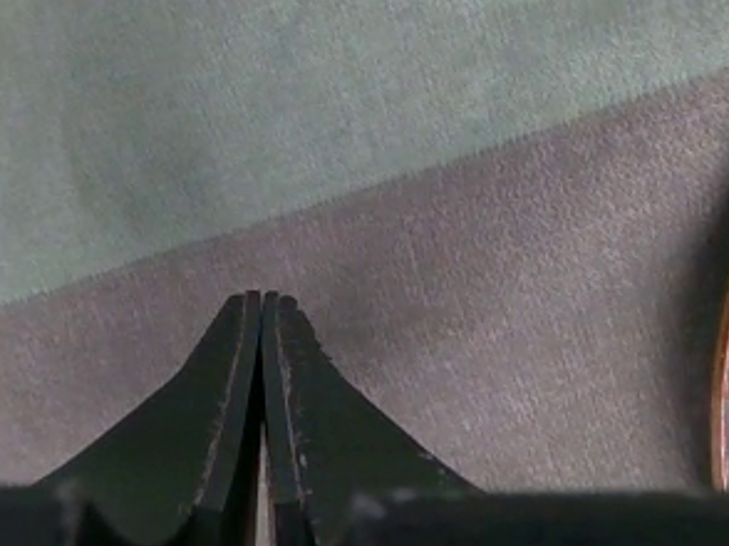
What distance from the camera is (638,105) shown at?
5.45 inches

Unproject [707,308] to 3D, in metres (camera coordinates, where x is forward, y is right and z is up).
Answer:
(0.149, 0.050, -0.005)

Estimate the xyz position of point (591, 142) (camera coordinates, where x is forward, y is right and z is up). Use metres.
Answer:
(0.142, 0.032, 0.019)

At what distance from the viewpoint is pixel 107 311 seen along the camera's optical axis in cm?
17.0

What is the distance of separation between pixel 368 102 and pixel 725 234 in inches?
2.15

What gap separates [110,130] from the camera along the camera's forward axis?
0.155m

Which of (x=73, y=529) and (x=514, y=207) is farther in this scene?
(x=514, y=207)

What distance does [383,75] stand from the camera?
0.145m

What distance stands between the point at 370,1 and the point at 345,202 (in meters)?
0.032

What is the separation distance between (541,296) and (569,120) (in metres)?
0.028

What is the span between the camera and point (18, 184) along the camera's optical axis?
0.532ft

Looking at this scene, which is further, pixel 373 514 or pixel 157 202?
pixel 157 202

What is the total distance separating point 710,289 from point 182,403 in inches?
3.36

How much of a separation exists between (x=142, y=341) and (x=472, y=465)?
61mm

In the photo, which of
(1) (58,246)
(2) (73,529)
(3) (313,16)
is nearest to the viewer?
(2) (73,529)

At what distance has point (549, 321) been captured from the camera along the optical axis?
155 mm

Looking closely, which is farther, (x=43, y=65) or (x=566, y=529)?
(x=43, y=65)

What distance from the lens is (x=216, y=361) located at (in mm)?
111

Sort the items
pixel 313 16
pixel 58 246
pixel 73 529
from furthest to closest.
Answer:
pixel 58 246 > pixel 313 16 > pixel 73 529

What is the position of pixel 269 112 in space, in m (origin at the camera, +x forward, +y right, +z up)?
(0.150, -0.015, 0.025)

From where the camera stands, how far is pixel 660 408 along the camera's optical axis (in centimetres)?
15.9

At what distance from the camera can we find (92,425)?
18.1cm

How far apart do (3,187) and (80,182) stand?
0.048 ft
